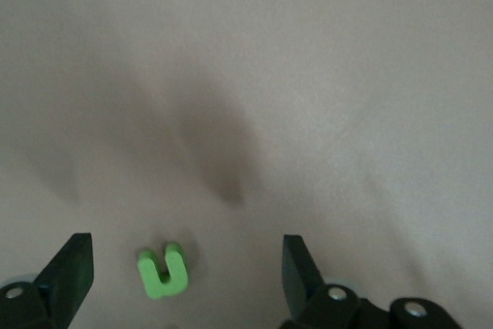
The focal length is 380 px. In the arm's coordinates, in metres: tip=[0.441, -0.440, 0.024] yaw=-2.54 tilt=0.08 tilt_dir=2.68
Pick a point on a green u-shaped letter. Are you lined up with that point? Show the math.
Green u-shaped letter: pixel (164, 271)
Where the gripper would land: (188, 229)
Gap right in the picture ≈ -0.014 m
Gap up in the picture ≈ -0.023 m
Picture right, in the arm's axes = (cos(yaw), sin(yaw)) = (cos(-2.54), sin(-2.54)) = (-0.824, -0.566)
Picture up, in the arm's axes = (-sin(yaw), cos(yaw)) = (0.566, -0.824)
Move = gap right · picture right + gap up · picture up = -0.014 · (-0.824, -0.566) + (-0.023) · (0.566, -0.824) = (-0.001, 0.027) m
Goal = tip + move = (0.441, -0.440) + (-0.001, 0.027) = (0.440, -0.413) m
Length of the move = √((-0.001)² + 0.027²) = 0.027 m
Lined up (within 0.02 m)? 0.027 ≥ 0.02, so no
